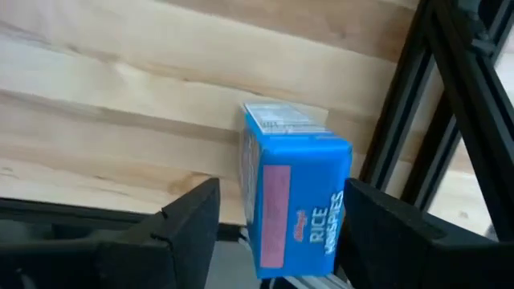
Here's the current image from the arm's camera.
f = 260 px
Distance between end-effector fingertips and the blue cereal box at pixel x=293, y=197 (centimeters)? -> About 1.6 centimetres
